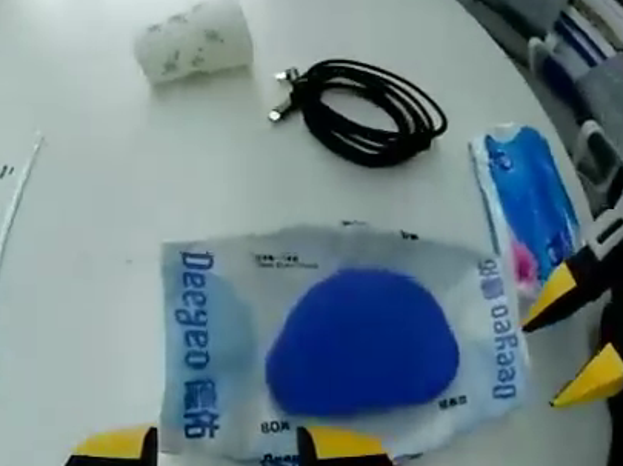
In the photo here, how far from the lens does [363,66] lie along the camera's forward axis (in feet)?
0.90

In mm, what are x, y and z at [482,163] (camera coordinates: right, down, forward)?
(147, -61, 246)

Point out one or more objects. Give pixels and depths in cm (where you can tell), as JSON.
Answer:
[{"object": "tipped cup", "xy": [194, 42], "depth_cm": 19.7}, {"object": "white bench", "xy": [71, 162], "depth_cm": 19.5}, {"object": "cable", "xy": [363, 111]}]

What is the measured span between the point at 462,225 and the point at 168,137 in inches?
8.52

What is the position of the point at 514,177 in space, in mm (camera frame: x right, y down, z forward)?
(174, -51, 235)

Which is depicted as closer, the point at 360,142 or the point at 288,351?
the point at 288,351

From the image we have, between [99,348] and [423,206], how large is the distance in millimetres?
223

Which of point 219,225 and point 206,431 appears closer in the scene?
point 206,431

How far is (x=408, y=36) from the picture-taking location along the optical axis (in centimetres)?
32.7

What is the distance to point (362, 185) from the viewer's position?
0.21 meters

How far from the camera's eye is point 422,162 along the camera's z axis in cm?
23.4

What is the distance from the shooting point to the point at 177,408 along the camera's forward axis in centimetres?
12.2

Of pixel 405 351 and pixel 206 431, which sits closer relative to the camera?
pixel 206 431

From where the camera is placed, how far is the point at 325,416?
141mm

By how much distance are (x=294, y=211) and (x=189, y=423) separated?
0.13 metres

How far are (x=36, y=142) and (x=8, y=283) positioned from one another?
0.13m

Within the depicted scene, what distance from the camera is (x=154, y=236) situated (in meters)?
0.18

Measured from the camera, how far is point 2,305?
14.1 centimetres
